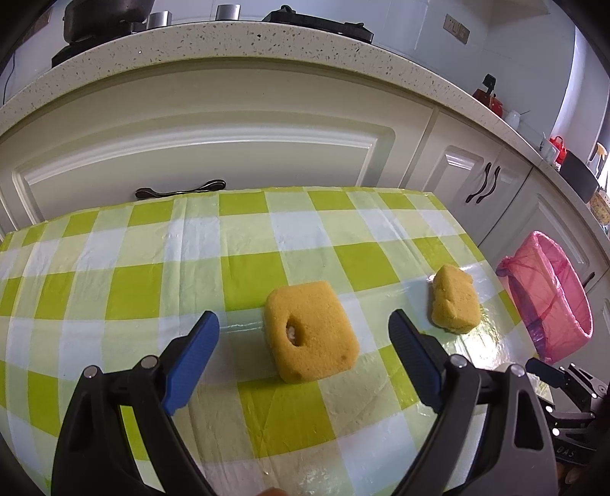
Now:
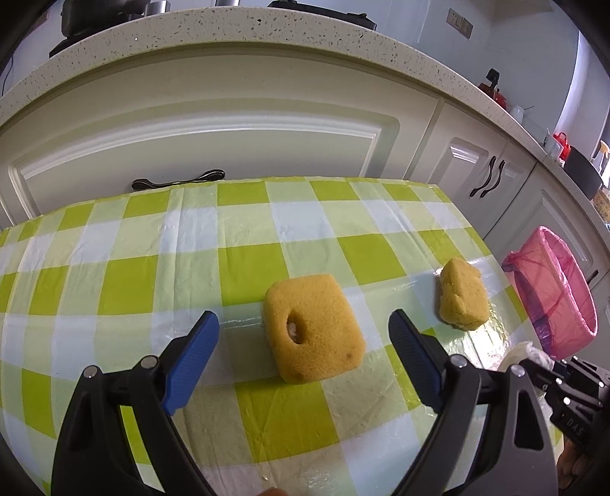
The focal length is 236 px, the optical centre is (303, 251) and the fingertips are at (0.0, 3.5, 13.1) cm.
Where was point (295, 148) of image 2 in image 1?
[294, 159]
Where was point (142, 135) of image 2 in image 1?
[146, 145]
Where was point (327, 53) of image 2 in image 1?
[324, 67]
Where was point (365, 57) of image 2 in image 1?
[361, 70]
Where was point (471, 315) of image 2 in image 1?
[461, 319]
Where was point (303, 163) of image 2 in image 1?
[301, 173]
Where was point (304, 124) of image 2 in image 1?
[302, 136]
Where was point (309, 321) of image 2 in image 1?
[306, 325]
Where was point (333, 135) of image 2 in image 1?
[330, 146]
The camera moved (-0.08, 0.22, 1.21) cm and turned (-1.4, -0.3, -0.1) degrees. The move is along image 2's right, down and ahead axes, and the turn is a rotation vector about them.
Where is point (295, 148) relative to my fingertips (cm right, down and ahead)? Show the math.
Match in image 1: (294, 159)
Lens distortion: small
With the camera's turn undone = (294, 159) rotated by (1.4, 0.3, 0.1) degrees = (295, 152)
Disparity in y = 152 − 148 = 4 px, too small to triangulate
Estimated depth ≈ 28.5 cm
Right of the camera ≈ -1.1 cm
Down from the camera ≈ -13.2 cm
From the fingertips = (right, down, depth) − fingertips = (-1.1, -13.2, 28.5) − (0.0, 3.5, 13.1) = (-1.1, -16.7, 15.4) cm
Between the fingers? no
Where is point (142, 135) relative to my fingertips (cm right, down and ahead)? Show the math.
Match in image 1: (146, 145)
Lens distortion: too large to triangulate
Estimated depth ≈ 20.1 cm
Right of the camera ≈ -18.8 cm
Down from the camera ≈ -13.5 cm
From the fingertips = (right, down, depth) − fingertips = (-18.8, -13.5, 20.1) − (0.0, 3.5, 13.1) = (-18.8, -17.0, 7.0) cm
Between the fingers? no
